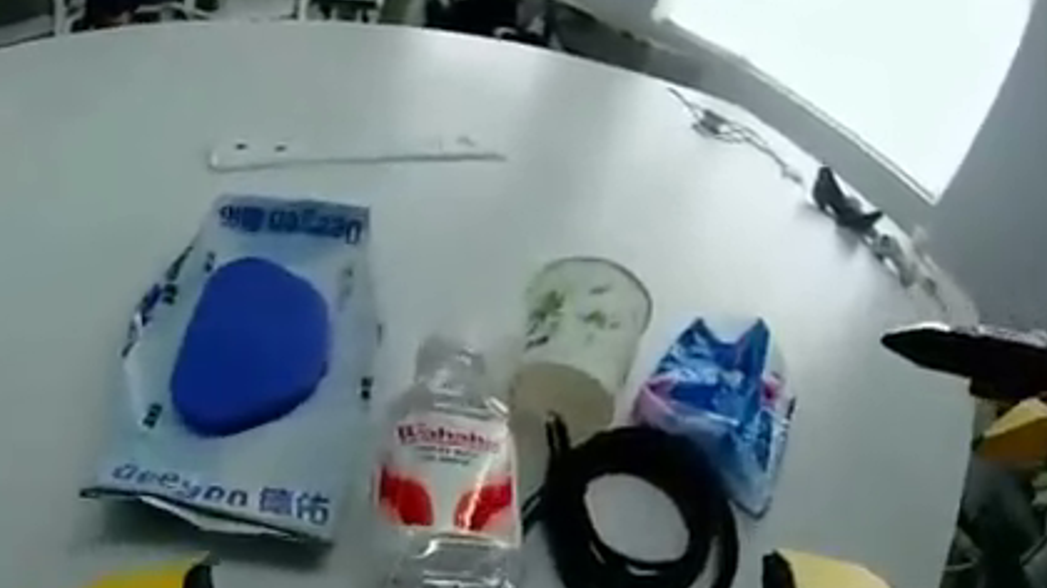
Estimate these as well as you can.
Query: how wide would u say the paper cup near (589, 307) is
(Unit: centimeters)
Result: About 5.4 cm across.
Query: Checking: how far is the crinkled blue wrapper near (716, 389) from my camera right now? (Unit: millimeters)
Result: Looks like 311 mm.
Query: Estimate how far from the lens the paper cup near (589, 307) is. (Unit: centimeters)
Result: It's 25.9 cm away.
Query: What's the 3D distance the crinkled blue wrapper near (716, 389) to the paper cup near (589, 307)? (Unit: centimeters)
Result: 12.0 cm or so.
